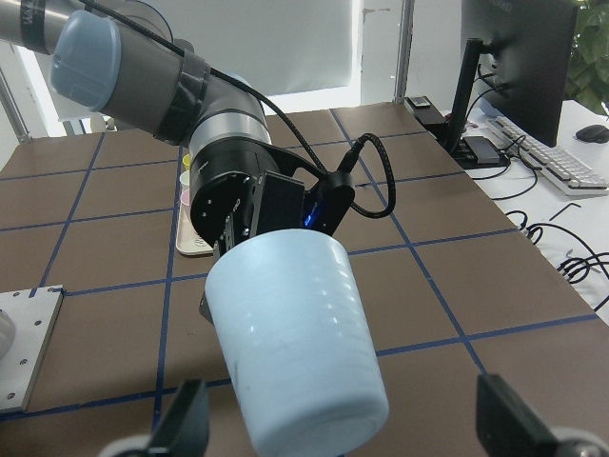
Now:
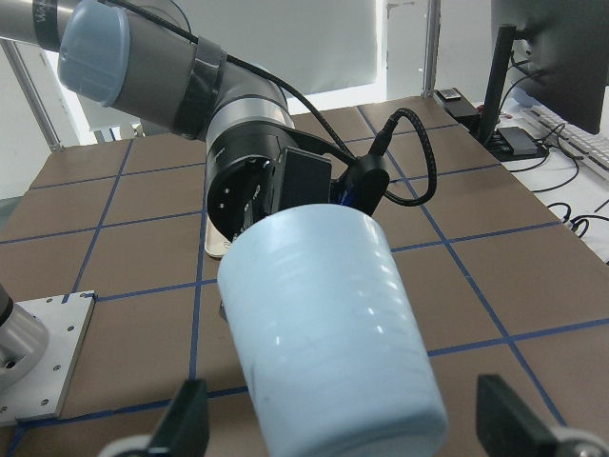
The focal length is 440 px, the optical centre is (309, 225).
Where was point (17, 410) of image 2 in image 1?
out of view
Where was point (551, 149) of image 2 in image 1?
[512, 159]
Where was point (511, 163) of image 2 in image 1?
[474, 171]
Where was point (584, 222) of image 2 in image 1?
[539, 229]
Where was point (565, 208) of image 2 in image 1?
[522, 215]
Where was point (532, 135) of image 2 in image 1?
[495, 145]
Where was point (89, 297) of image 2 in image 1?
[58, 292]
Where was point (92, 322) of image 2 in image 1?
[60, 317]
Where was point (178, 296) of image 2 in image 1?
[148, 292]
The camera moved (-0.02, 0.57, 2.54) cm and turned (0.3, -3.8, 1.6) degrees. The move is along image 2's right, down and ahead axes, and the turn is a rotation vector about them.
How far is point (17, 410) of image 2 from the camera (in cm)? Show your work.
In image 1: out of view, so can't triangulate
Depth ≈ 61.9 cm
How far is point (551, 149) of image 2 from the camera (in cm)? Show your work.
In image 1: (512, 159)
Lens distortion: small
Corrected for the turn = (512, 159) rotated by (-0.3, 3.8, -1.6) degrees = (546, 153)
Disparity in x = 546 - 551 = -5 px, too small to triangulate
Depth ≈ 121.5 cm
